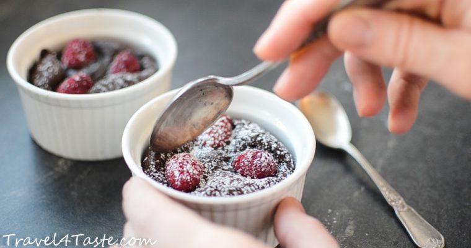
Operator: Need to know how long the ramekin rim seen at (225,199) is before moving on. In centimeters, please. A rough figure will do. Spell it out.
Robot: Eight centimetres
Operator: How long is the raspberry seen at (255,164) at its longest point? In centimeters, please. A rough figure will do. Spell it out.
Robot: Two centimetres
Operator: For the log: distance between the raspberry seen at (255,164) and the spoon bowl seen at (190,113)? In centimeters, please. A rough figure will do. Spell it out.
Robot: Four centimetres
Operator: Let me know the depth of the ramekin rim seen at (225,199). In centimeters, please. A rough figure will do. Spell it out.
Robot: Thirty-four centimetres
